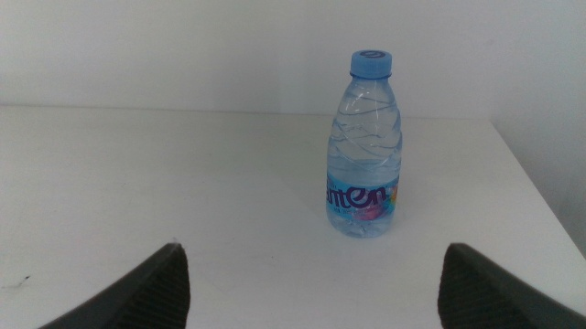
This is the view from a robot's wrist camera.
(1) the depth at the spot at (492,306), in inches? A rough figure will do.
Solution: ~4 in.
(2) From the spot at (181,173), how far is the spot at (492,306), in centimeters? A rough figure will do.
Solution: ~43 cm.
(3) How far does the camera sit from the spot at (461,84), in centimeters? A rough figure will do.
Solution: ~59 cm.
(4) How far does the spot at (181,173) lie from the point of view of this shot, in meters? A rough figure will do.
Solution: ~0.49 m.
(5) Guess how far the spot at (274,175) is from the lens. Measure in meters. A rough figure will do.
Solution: ~0.48 m.
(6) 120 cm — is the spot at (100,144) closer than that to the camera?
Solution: Yes.
